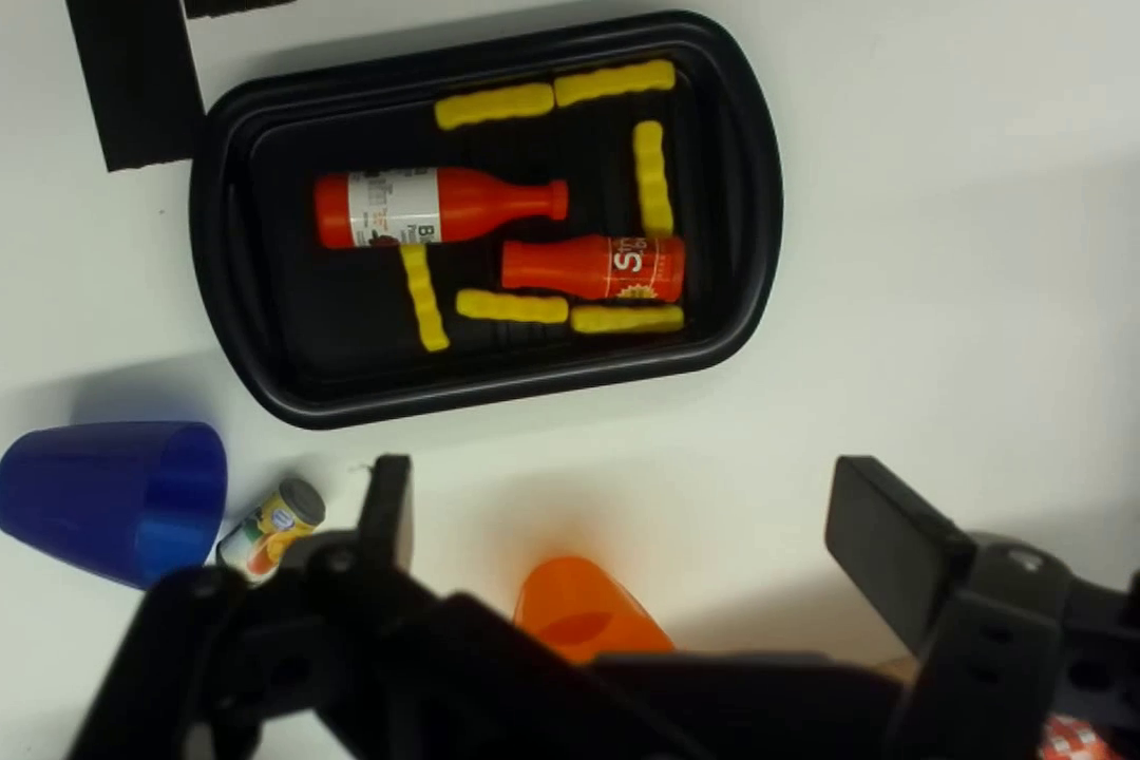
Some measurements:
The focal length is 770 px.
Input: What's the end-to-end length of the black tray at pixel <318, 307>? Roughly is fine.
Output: 26 cm end to end.
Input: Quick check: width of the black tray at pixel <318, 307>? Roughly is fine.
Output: About 15 cm.
